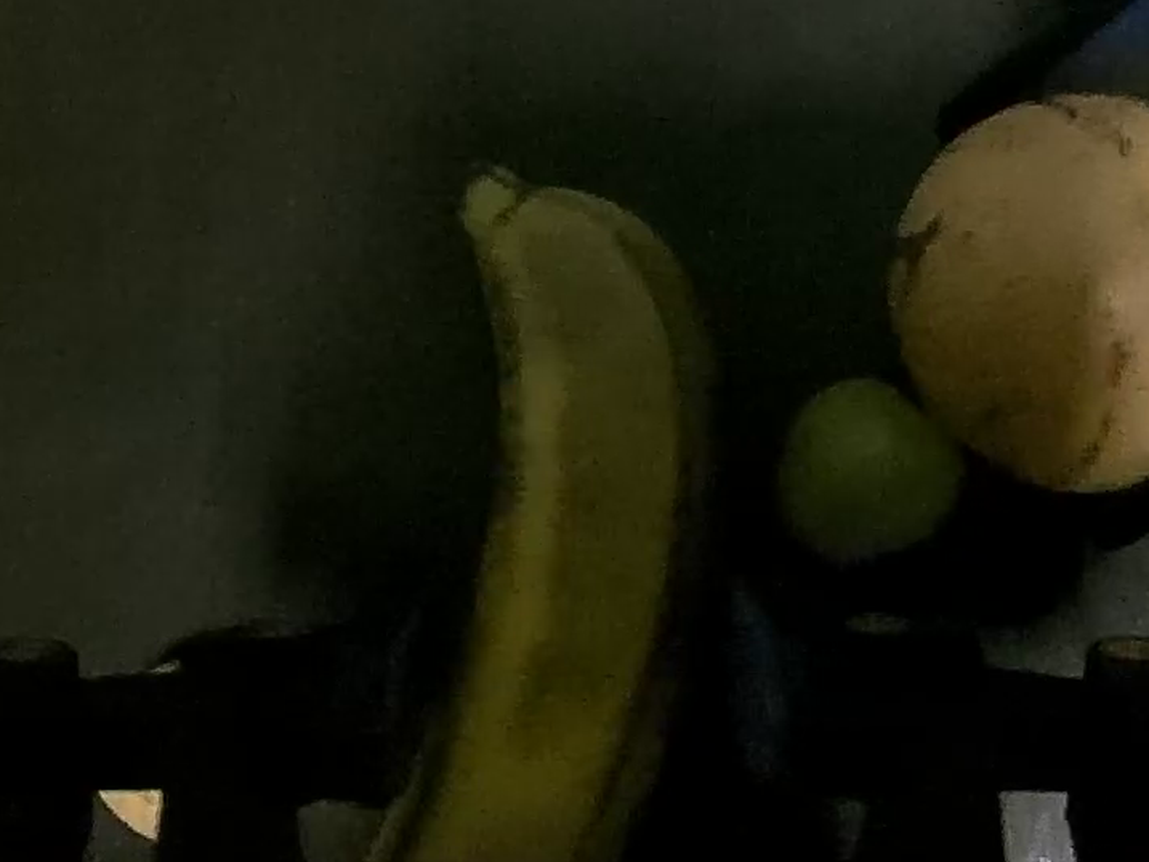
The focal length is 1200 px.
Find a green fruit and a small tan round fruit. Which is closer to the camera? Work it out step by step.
Green fruit: pixel (874, 470), depth ≈ 14.3 cm
Small tan round fruit: pixel (1088, 260), depth ≈ 12.1 cm
Compare the depths: 12.1 < 14.3
Answer: small tan round fruit
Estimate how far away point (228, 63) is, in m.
0.22
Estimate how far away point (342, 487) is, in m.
0.19
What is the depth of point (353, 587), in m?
0.19
